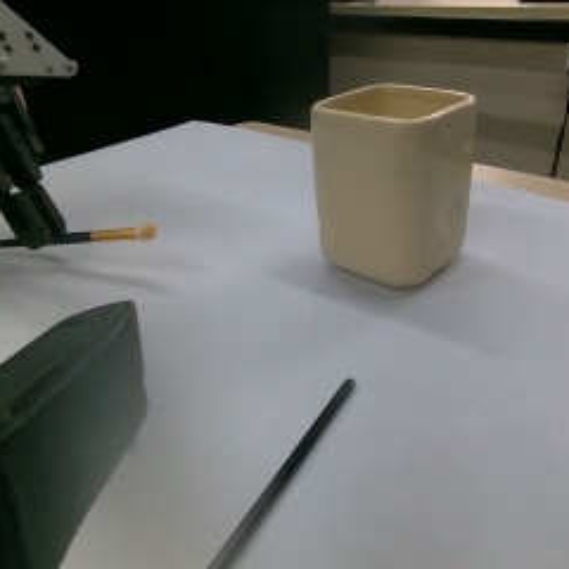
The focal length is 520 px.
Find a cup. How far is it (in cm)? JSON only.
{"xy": [392, 131], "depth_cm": 27.5}
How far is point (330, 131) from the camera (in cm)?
30.1
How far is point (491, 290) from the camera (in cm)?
33.2
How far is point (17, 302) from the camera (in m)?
0.34
